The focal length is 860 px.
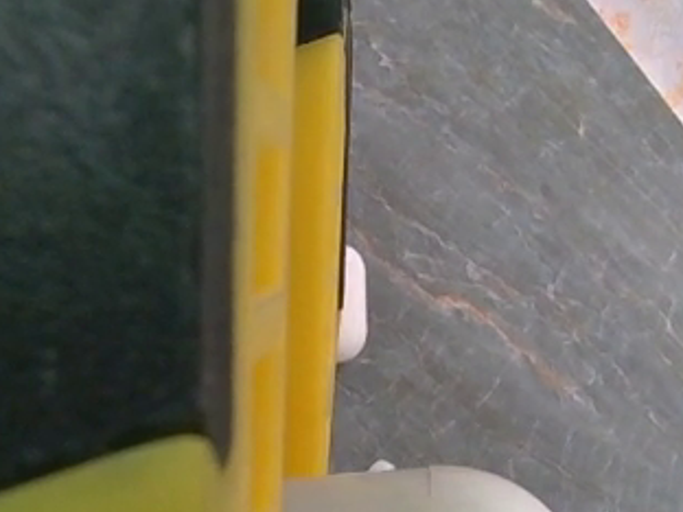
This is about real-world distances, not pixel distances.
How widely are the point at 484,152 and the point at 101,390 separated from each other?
0.476 m

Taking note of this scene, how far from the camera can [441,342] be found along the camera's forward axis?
0.411 metres

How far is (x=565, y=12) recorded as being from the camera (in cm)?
62.8

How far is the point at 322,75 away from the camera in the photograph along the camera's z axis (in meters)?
0.101

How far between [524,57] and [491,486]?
531 mm

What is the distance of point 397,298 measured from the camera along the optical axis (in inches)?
16.41

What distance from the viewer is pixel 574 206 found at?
50.8 cm

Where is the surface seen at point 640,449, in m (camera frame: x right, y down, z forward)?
(0.152, 0.098, 0.420)

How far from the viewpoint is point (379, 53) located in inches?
20.35

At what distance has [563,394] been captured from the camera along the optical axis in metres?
0.422

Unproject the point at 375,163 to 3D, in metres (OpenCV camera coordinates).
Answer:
(0.019, -0.049, 0.464)

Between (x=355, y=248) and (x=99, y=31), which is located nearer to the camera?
(x=99, y=31)

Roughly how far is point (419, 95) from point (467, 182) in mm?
64

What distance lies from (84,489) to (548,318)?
42.2 cm

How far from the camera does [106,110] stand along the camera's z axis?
1.69 inches

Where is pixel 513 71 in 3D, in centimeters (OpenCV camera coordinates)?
(11.1, -11.8, 56.2)

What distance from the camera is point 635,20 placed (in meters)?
0.648

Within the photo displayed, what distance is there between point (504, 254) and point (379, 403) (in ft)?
0.421

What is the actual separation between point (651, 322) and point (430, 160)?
0.156 metres

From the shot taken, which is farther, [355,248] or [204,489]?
[355,248]
